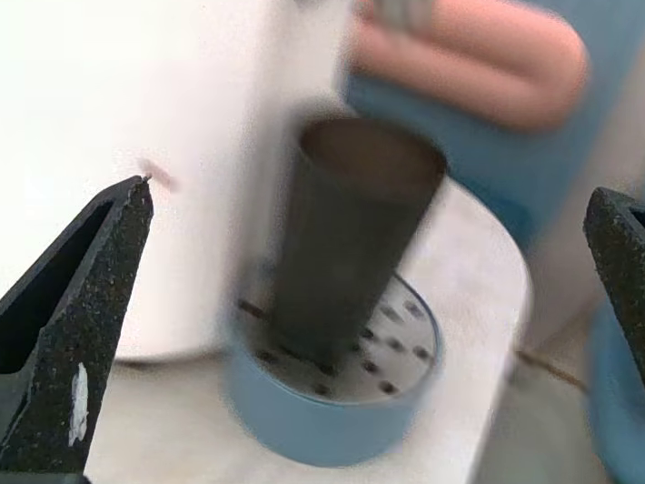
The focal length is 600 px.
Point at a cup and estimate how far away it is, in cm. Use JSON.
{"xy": [370, 168], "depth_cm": 32.7}
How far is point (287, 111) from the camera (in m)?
0.303
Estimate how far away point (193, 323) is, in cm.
34.5
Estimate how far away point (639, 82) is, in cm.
122.3
